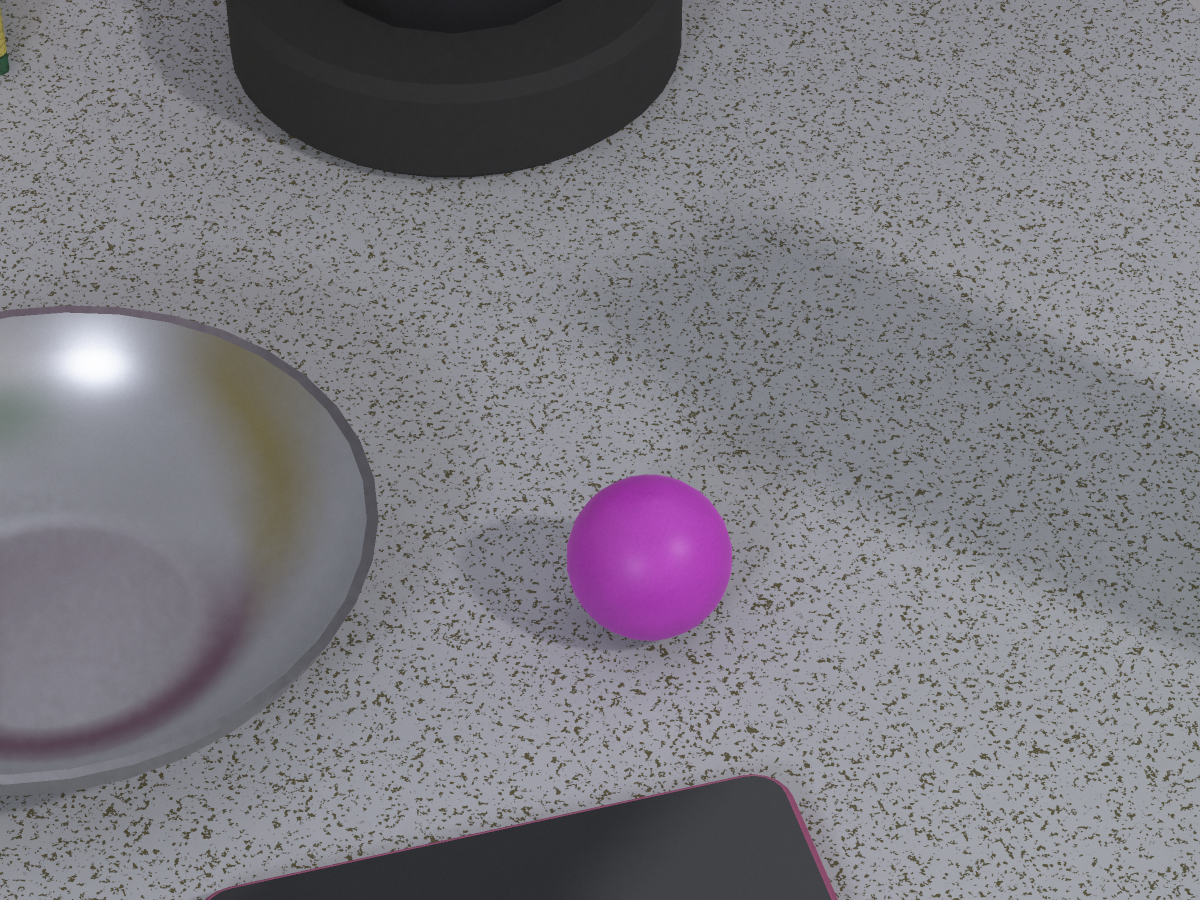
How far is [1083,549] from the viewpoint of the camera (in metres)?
0.895

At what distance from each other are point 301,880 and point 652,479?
139 mm

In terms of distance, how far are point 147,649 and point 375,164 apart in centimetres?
20.5

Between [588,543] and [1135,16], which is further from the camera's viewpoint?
[1135,16]

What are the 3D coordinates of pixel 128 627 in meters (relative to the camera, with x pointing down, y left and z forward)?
(0.046, 0.122, 0.867)

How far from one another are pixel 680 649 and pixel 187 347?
158mm

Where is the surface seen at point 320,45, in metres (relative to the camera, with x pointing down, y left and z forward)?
(-0.121, 0.084, 1.000)

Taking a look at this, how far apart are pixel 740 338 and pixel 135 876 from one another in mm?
250

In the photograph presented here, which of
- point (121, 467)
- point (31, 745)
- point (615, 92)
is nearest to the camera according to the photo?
point (31, 745)

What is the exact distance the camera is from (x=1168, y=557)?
0.893m

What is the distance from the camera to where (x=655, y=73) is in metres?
1.025

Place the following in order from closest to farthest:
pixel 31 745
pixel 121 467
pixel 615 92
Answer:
1. pixel 31 745
2. pixel 121 467
3. pixel 615 92

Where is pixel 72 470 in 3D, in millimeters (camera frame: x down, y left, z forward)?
(6, 143, 904)

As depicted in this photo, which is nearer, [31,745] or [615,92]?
[31,745]

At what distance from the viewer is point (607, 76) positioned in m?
1.002

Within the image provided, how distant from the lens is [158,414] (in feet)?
2.967

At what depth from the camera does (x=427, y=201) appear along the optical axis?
3.286ft

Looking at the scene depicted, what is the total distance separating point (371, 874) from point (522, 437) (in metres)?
0.166

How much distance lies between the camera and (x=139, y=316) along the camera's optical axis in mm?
903

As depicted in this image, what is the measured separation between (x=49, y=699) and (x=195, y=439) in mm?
89

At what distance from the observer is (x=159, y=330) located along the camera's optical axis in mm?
902

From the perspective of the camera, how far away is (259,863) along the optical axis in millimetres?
815
